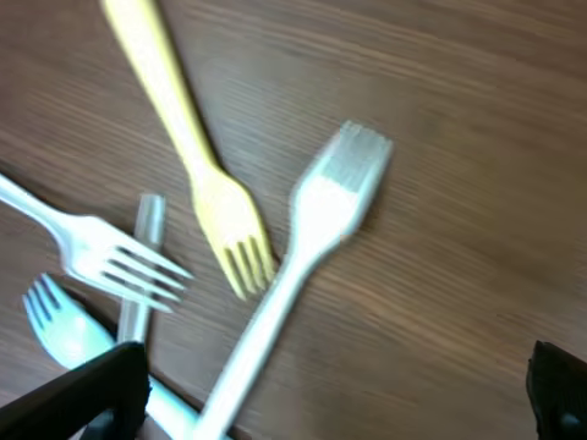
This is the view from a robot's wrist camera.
How far must the jaws travel forward to reach the level of the white plastic fork @ column 102, row 252 in m?

0.080

Does the hand's line of travel pass the white plastic fork @ column 102, row 252 at a distance of 0.05 m or less? Write 1 for yes and 0 for no.

0

